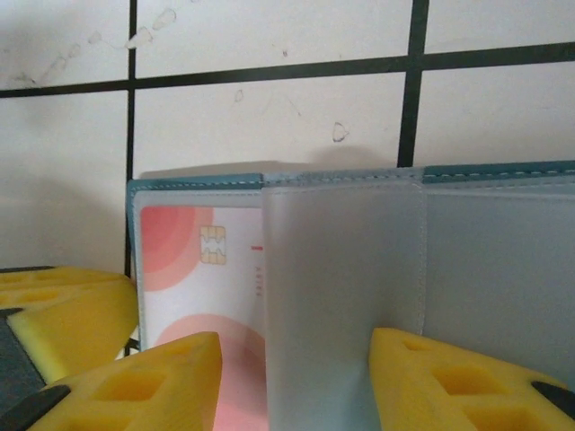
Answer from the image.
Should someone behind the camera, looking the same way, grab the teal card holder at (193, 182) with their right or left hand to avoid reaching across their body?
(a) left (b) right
(a)
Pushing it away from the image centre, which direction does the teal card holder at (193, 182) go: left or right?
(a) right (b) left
(b)
